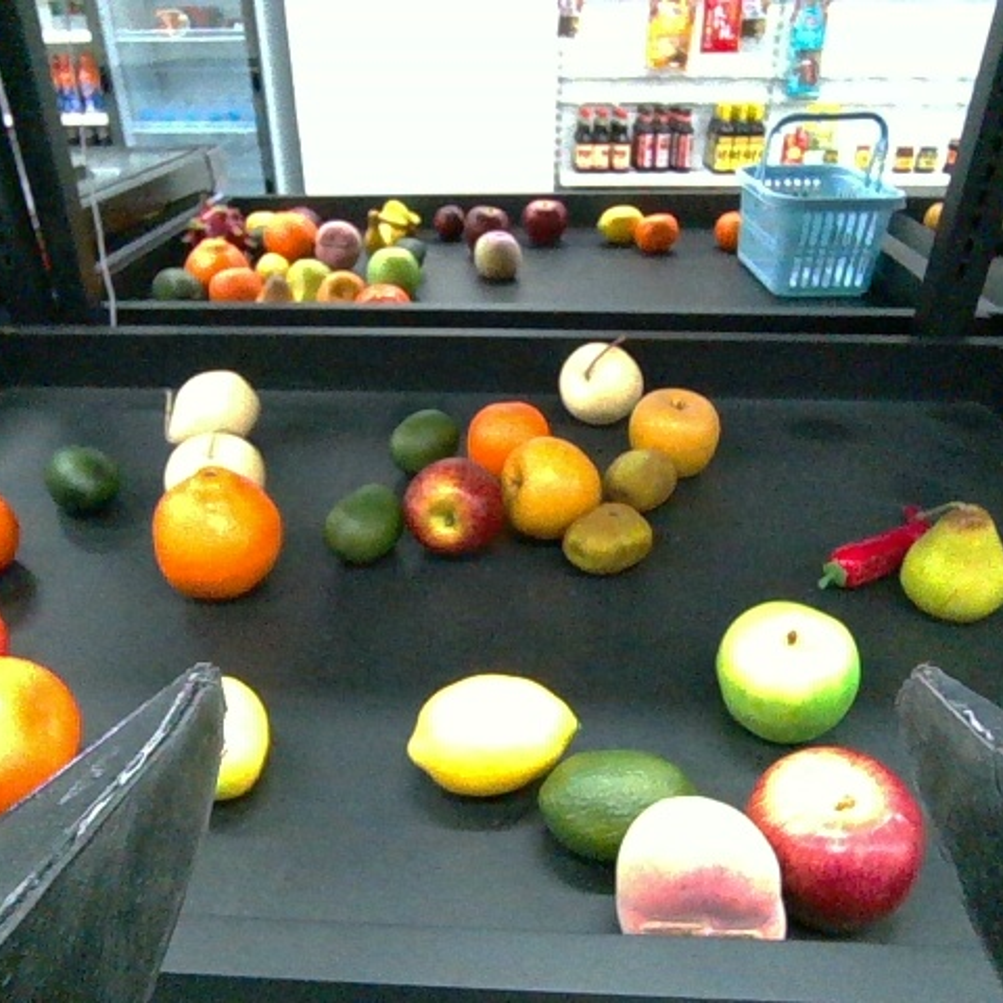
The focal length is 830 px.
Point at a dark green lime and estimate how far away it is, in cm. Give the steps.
Location: (611, 801)
Endpoints: (554, 839), (653, 755)
Size in pixels = sqrt((653 - 554)^2 + (839 - 755)^2) = 130 px
Physical size ≈ 7.1 cm
Depth = focal length * physical size / size in pixels = 830 * 7.1 / 130 = 45.3 cm
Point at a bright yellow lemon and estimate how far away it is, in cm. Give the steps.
Location: (492, 736)
Endpoints: (441, 789), (537, 681)
Size in pixels = sqrt((537 - 441)^2 + (789 - 681)^2) = 144 px
Physical size ≈ 8.8 cm
Depth = focal length * physical size / size in pixels = 830 * 8.8 / 144 = 50.7 cm
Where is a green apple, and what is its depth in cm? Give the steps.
Location: (788, 669)
Endpoints: (715, 671), (859, 671)
Size in pixels = 859 - 715 = 144 px
Physical size ≈ 8.7 cm
Depth = focal length * physical size / size in pixels = 830 * 8.7 / 144 = 50.1 cm
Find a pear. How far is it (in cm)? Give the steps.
Location: (955, 567)
Endpoints: (921, 609), (998, 532)
Size in pixels = sqrt((998 - 921)^2 + (609 - 532)^2) = 109 px
Physical size ≈ 8.1 cm
Depth = focal length * physical size / size in pixels = 830 * 8.1 / 109 = 61.7 cm
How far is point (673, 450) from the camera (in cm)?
81.1
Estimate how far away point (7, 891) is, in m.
0.064
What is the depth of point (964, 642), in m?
0.621
